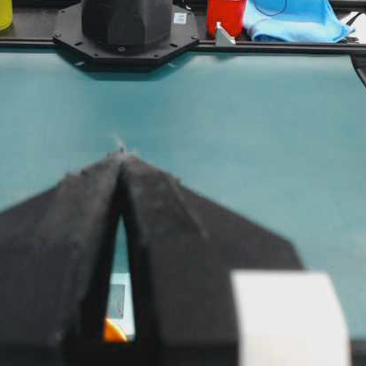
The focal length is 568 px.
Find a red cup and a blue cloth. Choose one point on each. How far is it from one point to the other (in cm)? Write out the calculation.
Red cup: at (227, 8), depth ≈ 86.9 cm
Blue cloth: at (287, 12), depth ≈ 93.2 cm
Difference in the image plane ≈ 11.2 cm
Depth difference = 93.2 - 86.9 = 6.3 cm
Distance = sqrt(difference in the image plane^2 + depth difference^2) = sqrt(11.2^2 + 6.3^2) = 12.9 cm
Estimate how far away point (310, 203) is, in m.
0.555
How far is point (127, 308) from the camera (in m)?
0.438
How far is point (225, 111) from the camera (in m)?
0.708
